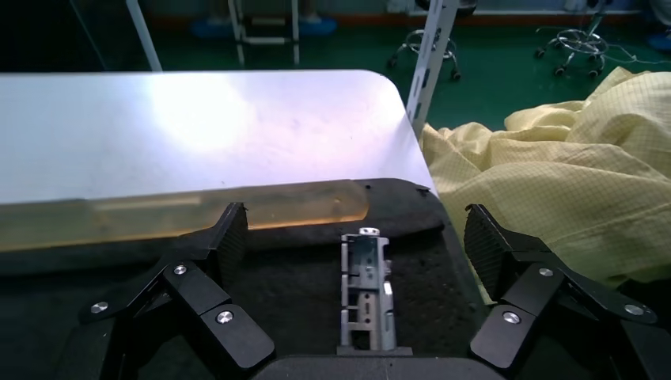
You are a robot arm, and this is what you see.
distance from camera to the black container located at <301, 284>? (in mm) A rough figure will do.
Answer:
roughly 263 millimeters
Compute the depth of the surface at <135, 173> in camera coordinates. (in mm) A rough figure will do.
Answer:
roughly 346 millimeters
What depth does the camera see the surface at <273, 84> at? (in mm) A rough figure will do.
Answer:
roughly 467 millimeters
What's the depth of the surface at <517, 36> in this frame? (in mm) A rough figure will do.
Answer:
roughly 2338 millimeters
